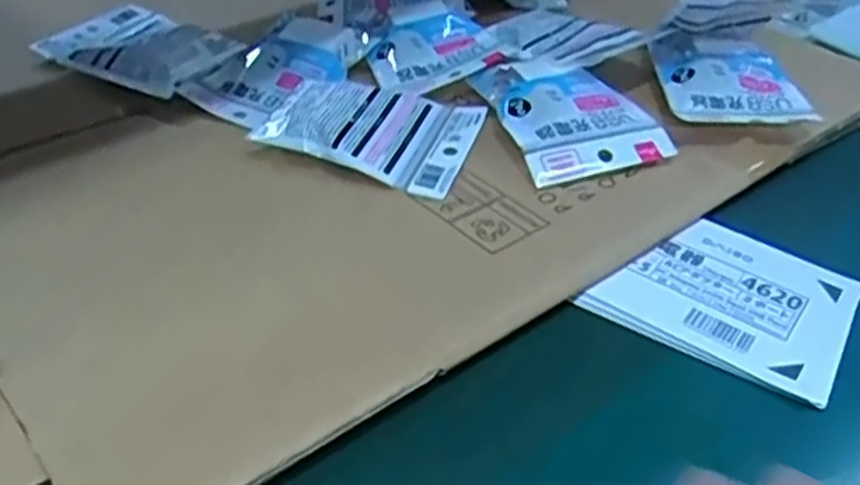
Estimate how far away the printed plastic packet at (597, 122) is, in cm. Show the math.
Endpoints: (524, 158), (664, 127)
True size ≈ 9.6 cm
Size in the image = √((664 - 524)² + (158 - 127)²) = 143 px
Focal length ≈ 820 px
Distance = focal length · true size / size in the image = 820 · 9.6 / 143 = 55.0 cm
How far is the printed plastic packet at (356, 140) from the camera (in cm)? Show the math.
Endpoints: (286, 99), (465, 159)
True size ≈ 12.5 cm
Size in the image = √((465 - 286)² + (159 - 99)²) = 189 px
Distance = focal length · true size / size in the image = 820 · 12.5 / 189 = 54.2 cm
